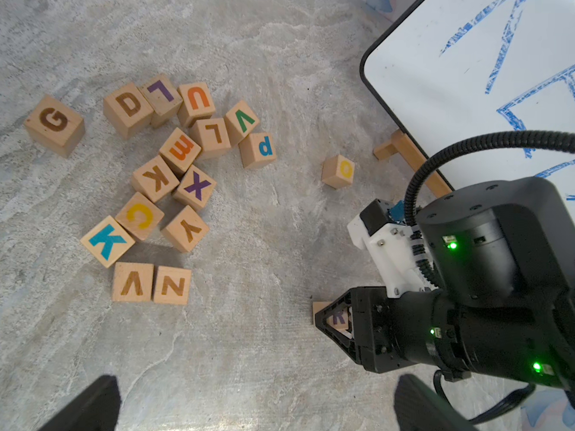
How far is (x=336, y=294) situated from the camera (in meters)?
0.387

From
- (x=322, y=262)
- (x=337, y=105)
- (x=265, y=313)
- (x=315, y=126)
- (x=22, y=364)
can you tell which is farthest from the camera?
(x=337, y=105)

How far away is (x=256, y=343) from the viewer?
31.5 centimetres

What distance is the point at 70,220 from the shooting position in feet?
0.760

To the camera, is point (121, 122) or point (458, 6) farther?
point (458, 6)

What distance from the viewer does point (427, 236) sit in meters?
0.207

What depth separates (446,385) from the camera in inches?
19.26

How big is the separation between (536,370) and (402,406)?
152 mm

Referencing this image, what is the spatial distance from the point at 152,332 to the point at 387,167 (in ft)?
1.310

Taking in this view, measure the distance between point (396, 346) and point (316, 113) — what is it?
0.939 feet

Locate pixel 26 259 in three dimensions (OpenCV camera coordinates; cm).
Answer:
(-21.0, 3.3, 21.2)

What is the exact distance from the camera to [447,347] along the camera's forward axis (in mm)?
228

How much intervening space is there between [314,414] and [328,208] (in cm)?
23.7

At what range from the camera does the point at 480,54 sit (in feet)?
1.182

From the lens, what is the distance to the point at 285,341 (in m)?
0.335

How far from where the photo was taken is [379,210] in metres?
0.301

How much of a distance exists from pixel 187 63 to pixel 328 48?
8.81 inches

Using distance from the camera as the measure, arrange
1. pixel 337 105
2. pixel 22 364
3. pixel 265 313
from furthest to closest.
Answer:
pixel 337 105 → pixel 265 313 → pixel 22 364

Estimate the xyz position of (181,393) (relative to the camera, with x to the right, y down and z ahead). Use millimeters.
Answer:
(-102, 159, 264)

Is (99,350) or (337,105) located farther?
(337,105)

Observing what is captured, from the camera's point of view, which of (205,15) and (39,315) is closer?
(39,315)

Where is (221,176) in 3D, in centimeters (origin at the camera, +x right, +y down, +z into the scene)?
(-7.4, -4.0, 31.7)

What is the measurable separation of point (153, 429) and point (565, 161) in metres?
0.573
